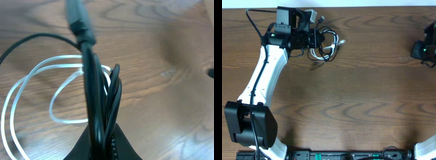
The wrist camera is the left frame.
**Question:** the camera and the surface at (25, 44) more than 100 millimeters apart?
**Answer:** Yes.

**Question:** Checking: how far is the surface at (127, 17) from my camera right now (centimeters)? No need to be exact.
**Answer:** Approx. 43 centimeters.

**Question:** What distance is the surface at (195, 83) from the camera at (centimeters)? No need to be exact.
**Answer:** Approx. 56 centimeters.

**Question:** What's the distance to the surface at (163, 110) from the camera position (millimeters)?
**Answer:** Approx. 431 millimeters.

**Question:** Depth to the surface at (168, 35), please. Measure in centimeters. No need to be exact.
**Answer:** Approx. 52 centimeters.

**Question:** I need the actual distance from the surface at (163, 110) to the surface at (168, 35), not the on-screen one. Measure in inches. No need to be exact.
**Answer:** Approx. 11 inches.

